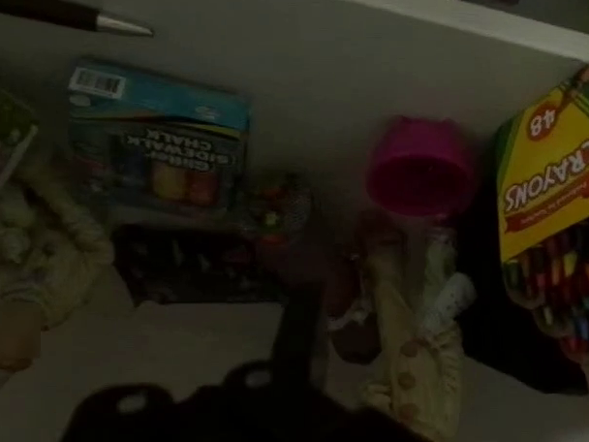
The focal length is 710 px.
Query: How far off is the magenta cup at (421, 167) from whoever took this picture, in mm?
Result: 392
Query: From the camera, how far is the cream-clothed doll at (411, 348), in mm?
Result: 423
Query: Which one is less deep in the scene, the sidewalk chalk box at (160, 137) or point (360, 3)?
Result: point (360, 3)
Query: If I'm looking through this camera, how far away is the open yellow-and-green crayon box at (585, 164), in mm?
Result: 311
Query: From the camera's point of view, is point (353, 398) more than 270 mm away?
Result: Yes
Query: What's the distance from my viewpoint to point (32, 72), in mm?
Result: 379
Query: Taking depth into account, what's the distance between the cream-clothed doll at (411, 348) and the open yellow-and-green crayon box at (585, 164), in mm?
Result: 164
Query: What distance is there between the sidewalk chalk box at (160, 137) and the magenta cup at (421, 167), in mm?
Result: 140
